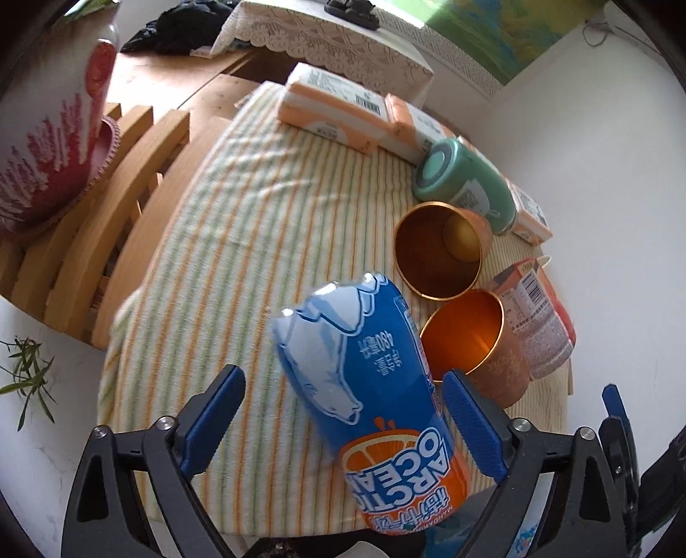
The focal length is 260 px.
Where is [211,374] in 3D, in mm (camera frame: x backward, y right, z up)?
(-128, -74, -48)

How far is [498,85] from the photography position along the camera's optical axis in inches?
45.27

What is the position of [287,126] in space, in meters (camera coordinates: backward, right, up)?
(-0.227, -0.057, 0.163)

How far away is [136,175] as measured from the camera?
6.14 inches

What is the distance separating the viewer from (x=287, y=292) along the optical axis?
168 millimetres

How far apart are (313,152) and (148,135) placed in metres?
0.17

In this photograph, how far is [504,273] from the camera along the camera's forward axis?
0.728ft

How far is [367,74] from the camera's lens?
0.71 metres

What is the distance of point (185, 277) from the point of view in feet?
0.46

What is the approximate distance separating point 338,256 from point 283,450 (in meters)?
0.14

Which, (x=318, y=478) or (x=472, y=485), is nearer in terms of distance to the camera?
(x=318, y=478)

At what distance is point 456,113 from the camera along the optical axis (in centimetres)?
145.0

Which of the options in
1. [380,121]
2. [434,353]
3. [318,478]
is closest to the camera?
[318,478]

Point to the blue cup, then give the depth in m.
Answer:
[369, 386], 0.100 m

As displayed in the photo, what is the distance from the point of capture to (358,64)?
26.66 inches

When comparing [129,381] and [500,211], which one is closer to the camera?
[129,381]

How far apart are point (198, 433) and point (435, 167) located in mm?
292

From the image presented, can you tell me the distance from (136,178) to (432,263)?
0.891 ft
